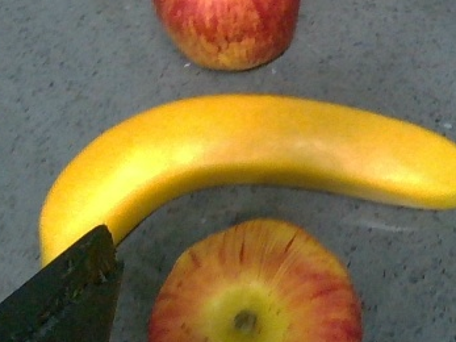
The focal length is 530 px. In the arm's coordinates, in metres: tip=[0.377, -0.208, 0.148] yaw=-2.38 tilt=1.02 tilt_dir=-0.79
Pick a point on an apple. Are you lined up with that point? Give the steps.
Apple: at (255, 320)
Where the gripper would land if it went straight down: (310, 295)
Offset right in the image ~ -0.016 m
Offset up in the image ~ -0.007 m
Image right, in the arm's axes = (cos(yaw), sin(yaw)) = (cos(-2.38), sin(-2.38)) = (-0.724, -0.690)
Image up, in the arm's axes = (-sin(yaw), cos(yaw)) = (0.690, -0.724)
Move = offset right * image right + offset up * image up = -0.016 * (-0.724, -0.690) + (-0.007) * (0.690, -0.724) = (0.007, 0.016) m
New position = tip + move = (0.377, -0.208) + (0.007, 0.016) = (0.384, -0.192) m
Distance to move = sqrt(0.007**2 + 0.016**2) = 0.017 m
Lined up (within 0.02 m)? 0.017 < 0.02, so yes
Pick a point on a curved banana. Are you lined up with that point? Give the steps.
Curved banana: at (188, 145)
Where the gripper would land if it went straight down: (310, 295)
Offset right in the image ~ -0.047 m
Offset up in the image ~ 0.065 m
Image right, in the arm's axes = (cos(yaw), sin(yaw)) = (cos(-2.38), sin(-2.38)) = (-0.724, -0.690)
Image up, in the arm's axes = (-sin(yaw), cos(yaw)) = (0.690, -0.724)
Move = offset right * image right + offset up * image up = -0.047 * (-0.724, -0.690) + 0.065 * (0.690, -0.724) = (0.079, -0.015) m
New position = tip + move = (0.377, -0.208) + (0.079, -0.015) = (0.456, -0.223) m
Distance to move = sqrt(0.079**2 + (-0.015)**2) = 0.080 m
Lined up (within 0.02 m)? 0.080 >= 0.02, so no
